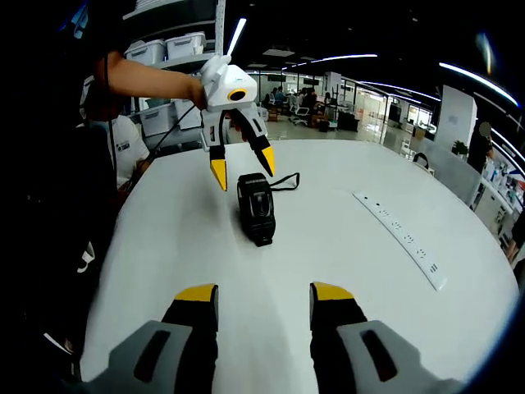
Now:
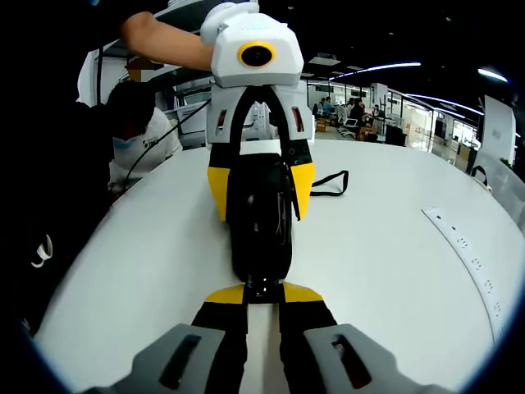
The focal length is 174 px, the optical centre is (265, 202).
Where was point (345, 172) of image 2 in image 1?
[297, 174]
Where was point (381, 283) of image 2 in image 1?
[323, 236]
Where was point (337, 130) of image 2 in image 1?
[289, 119]
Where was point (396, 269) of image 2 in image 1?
[332, 229]
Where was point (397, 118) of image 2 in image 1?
[349, 105]
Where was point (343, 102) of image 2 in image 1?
[295, 90]
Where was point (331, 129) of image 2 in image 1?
[283, 118]
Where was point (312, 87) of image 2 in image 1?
[264, 77]
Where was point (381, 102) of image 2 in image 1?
[334, 91]
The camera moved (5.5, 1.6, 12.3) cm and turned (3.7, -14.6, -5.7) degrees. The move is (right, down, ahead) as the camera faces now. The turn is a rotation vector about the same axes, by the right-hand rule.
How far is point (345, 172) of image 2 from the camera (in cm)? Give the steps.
In image 1: (297, 174)
Lens distortion: too large to triangulate
Depth by eye ~ 23.4 cm
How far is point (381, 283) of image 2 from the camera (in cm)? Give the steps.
In image 1: (323, 236)
Lens distortion: too large to triangulate
Depth by eye ~ 11.1 cm
